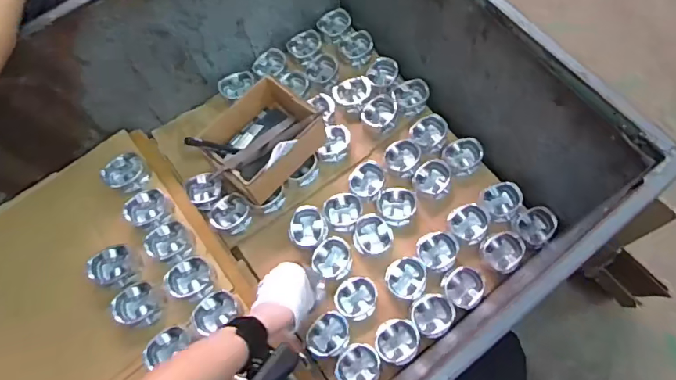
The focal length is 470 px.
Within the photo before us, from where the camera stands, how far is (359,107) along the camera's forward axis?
1003 mm

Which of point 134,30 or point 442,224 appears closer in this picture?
point 134,30

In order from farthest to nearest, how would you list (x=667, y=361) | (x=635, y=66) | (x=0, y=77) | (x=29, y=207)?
(x=635, y=66)
(x=667, y=361)
(x=29, y=207)
(x=0, y=77)

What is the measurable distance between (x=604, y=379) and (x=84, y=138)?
47.33 inches

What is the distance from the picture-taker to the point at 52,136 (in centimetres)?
90.3

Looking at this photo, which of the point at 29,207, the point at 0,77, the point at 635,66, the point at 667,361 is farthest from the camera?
the point at 635,66

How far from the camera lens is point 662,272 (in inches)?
45.60

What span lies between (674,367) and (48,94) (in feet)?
4.796

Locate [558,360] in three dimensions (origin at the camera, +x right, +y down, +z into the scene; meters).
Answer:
(0.474, 0.366, 1.007)

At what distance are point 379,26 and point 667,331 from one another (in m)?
0.998

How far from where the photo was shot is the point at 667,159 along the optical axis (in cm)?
57.2

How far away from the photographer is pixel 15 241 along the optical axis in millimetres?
868

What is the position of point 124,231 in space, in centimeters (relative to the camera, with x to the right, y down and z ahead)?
(-38.9, 7.4, 87.5)

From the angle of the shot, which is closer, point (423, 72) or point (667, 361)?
point (423, 72)

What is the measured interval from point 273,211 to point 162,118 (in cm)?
32.1

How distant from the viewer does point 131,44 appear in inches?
33.00

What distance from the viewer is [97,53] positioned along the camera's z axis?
2.693 feet

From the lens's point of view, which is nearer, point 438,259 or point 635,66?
point 438,259

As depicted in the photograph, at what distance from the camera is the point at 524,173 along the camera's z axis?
891 millimetres

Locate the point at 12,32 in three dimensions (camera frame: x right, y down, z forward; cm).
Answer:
(-48.1, -23.5, 70.1)

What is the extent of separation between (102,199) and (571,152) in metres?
0.829

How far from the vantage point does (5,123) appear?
82.2cm

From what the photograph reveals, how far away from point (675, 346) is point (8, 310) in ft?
4.607
